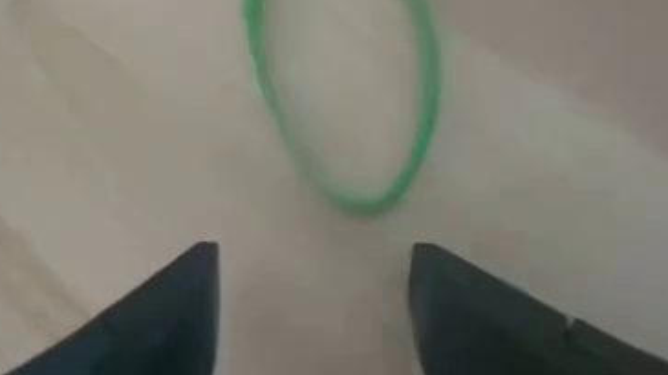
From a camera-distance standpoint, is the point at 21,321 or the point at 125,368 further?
the point at 21,321

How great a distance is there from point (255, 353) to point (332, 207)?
0.107ft

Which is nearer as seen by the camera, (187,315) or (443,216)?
(187,315)

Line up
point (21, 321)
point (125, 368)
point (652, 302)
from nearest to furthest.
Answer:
point (125, 368) → point (652, 302) → point (21, 321)

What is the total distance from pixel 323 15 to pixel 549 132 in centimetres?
5.1

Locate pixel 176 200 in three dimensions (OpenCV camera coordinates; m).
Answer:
(-0.034, 0.003, 0.125)

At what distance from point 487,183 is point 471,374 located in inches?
1.58

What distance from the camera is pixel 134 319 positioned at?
0.070 m

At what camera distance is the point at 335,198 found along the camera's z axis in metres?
0.119

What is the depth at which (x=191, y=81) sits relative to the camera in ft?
0.422

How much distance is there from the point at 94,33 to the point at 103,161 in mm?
32

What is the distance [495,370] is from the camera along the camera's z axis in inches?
3.14

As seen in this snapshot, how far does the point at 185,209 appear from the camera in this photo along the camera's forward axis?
0.124m

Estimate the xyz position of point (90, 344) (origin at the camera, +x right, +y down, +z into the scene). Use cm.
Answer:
(-2.7, 1.8, 6.4)

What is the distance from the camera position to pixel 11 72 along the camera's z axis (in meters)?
0.138

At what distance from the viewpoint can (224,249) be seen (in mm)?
121

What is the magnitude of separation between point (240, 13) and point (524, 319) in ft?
0.286

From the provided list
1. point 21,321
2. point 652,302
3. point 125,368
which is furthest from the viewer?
point 21,321

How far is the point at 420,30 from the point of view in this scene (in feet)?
0.397

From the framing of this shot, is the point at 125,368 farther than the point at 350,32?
No

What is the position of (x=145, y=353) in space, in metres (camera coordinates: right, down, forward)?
(-0.021, 0.018, 0.063)

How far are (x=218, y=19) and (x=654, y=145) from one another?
0.089 m

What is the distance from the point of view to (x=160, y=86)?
0.426 ft
